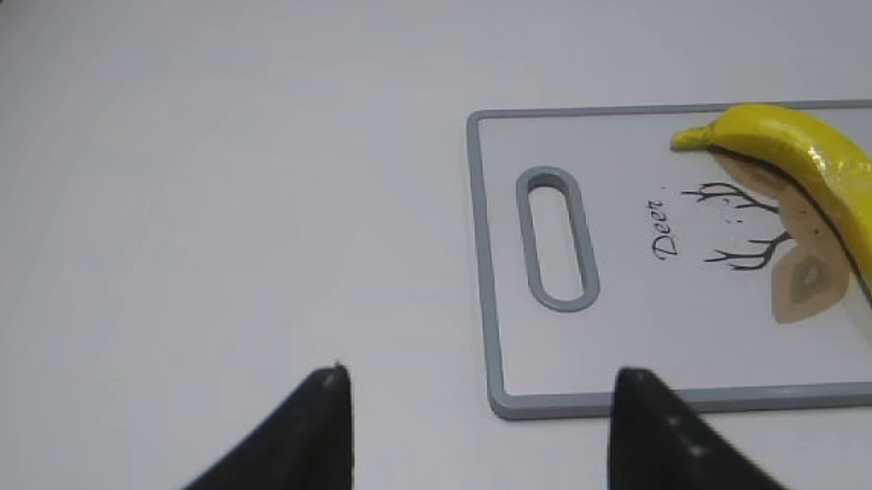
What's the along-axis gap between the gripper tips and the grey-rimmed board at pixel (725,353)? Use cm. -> 24.8 centimetres
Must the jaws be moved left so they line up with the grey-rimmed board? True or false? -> False
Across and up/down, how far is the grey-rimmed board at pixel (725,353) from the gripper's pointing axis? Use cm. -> Right: 13.4 centimetres, down: 13.0 centimetres
